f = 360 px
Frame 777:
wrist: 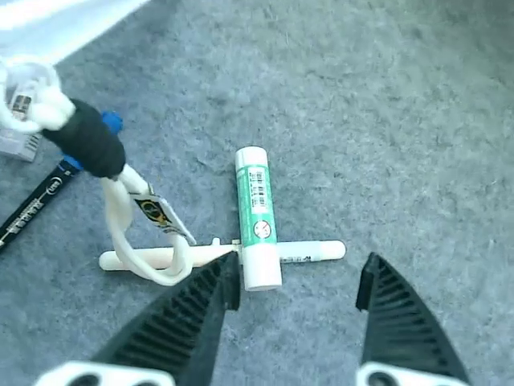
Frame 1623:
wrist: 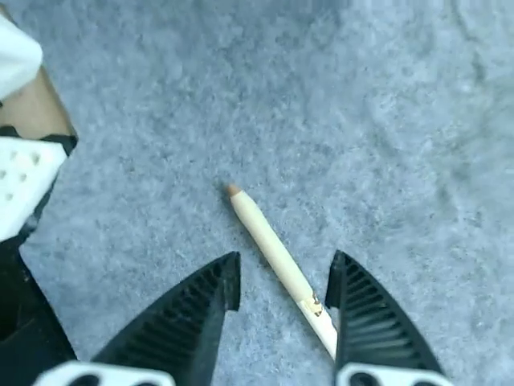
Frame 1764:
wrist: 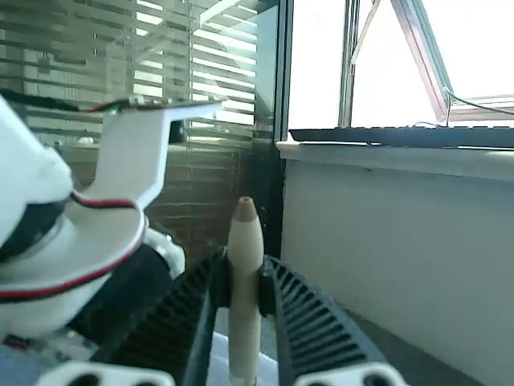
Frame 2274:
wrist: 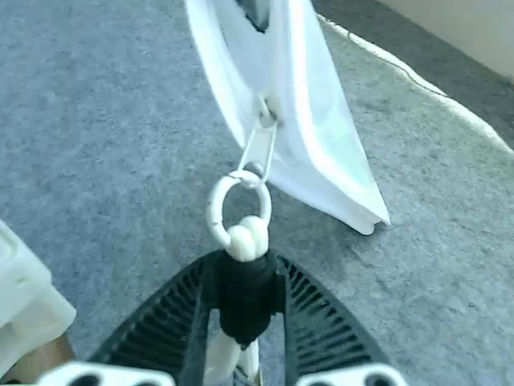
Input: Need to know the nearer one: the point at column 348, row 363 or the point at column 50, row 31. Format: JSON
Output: {"value": "point at column 348, row 363"}
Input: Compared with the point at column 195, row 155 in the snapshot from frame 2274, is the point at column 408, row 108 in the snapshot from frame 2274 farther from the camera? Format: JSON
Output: {"value": true}
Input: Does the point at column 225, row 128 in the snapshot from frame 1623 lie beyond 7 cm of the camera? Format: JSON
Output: {"value": true}
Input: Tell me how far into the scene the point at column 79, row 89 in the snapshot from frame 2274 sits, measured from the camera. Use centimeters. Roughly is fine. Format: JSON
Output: {"value_cm": 36}
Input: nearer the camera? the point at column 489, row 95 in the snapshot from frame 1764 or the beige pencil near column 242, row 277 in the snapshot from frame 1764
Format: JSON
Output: {"value": "beige pencil near column 242, row 277 in the snapshot from frame 1764"}
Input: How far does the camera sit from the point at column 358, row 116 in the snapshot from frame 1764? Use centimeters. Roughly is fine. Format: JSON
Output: {"value_cm": 92}
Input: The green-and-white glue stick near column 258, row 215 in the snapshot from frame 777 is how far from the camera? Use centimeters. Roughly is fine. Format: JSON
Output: {"value_cm": 20}
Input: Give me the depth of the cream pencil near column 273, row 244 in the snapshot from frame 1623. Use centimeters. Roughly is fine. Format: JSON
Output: {"value_cm": 17}
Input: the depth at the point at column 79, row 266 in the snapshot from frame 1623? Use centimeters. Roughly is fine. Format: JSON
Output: {"value_cm": 18}
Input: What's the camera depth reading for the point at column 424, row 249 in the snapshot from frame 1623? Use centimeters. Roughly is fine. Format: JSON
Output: {"value_cm": 18}
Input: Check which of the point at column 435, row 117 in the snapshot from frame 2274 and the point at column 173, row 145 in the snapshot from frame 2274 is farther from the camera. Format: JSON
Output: {"value": "point at column 435, row 117 in the snapshot from frame 2274"}
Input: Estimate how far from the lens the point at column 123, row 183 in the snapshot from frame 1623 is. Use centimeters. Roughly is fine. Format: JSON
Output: {"value_cm": 17}
